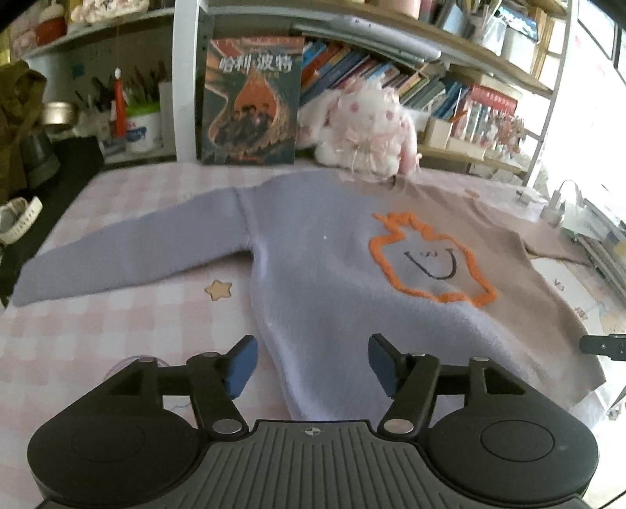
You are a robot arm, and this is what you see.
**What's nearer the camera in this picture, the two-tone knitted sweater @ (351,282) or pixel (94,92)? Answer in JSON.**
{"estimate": "two-tone knitted sweater @ (351,282)"}

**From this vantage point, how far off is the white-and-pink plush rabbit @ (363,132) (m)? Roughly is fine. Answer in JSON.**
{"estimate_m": 0.46}

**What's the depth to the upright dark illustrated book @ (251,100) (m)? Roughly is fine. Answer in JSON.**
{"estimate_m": 0.42}

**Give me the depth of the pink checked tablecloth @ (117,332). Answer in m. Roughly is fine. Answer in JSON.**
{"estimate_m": 0.20}

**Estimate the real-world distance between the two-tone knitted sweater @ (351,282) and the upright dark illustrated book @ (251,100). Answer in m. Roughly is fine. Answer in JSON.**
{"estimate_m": 0.35}

